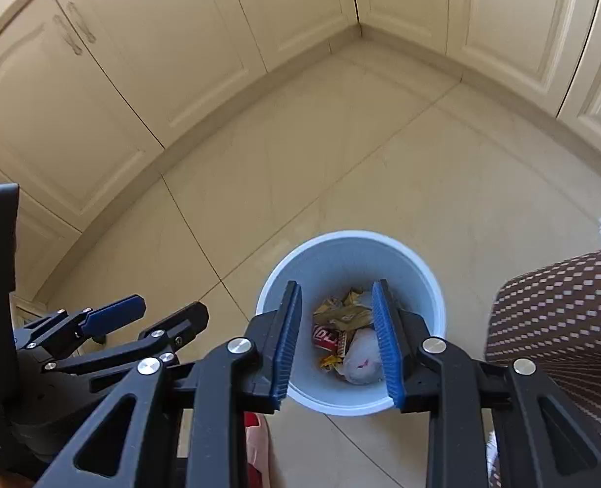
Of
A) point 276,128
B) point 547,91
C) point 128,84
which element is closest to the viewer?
point 547,91

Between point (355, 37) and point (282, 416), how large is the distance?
4.224 ft

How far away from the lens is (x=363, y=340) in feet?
1.703

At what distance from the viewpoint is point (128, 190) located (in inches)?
35.23

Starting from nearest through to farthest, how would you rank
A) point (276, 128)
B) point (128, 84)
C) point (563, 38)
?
point (563, 38), point (128, 84), point (276, 128)

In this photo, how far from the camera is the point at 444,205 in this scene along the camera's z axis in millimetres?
650

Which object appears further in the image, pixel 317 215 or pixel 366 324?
pixel 317 215

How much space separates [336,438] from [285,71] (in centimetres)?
109.4

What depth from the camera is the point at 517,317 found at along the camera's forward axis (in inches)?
9.32

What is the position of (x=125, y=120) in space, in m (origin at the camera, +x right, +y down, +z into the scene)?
(-0.524, -0.339, 0.723)

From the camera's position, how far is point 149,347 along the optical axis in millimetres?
122

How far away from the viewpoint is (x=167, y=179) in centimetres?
94.6

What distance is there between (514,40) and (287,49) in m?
0.724

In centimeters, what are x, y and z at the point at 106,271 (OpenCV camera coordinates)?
(-65.7, 10.7, 87.0)

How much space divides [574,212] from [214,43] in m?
1.102

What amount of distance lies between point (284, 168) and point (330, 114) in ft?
0.761

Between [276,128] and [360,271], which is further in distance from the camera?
[276,128]

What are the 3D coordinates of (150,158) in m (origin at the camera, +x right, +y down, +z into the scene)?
(-0.493, -0.259, 0.869)

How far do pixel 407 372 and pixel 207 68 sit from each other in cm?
94.5

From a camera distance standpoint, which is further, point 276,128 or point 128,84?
point 276,128

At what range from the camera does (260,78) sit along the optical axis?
0.909 m

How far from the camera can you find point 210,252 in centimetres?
77.8

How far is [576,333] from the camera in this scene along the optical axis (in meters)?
0.148
